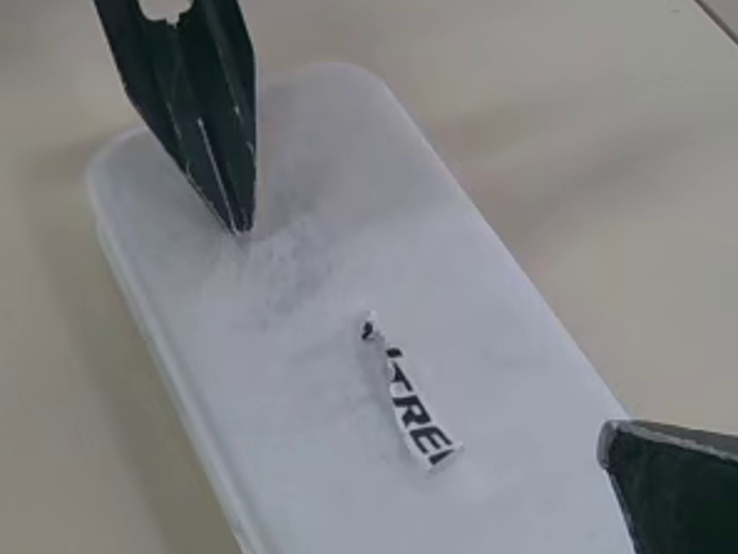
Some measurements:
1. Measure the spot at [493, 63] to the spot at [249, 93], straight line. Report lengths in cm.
10.1cm.
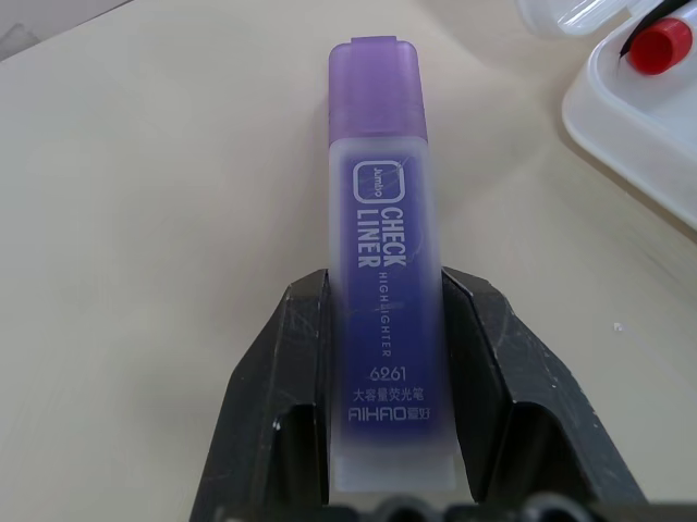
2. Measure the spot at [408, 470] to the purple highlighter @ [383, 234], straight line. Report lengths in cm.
4.4cm.
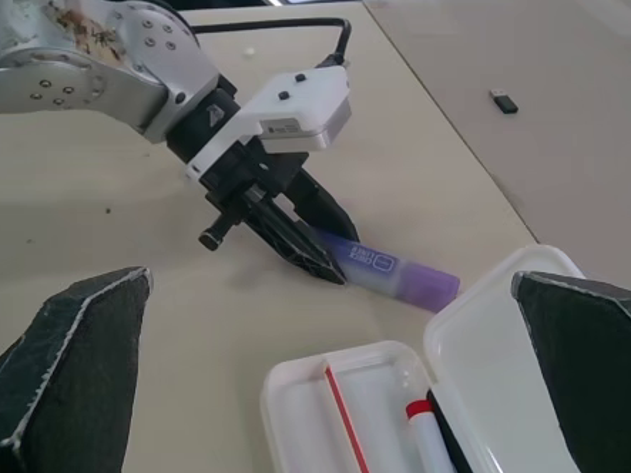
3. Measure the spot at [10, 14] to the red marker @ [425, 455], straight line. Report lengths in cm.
29.6cm.
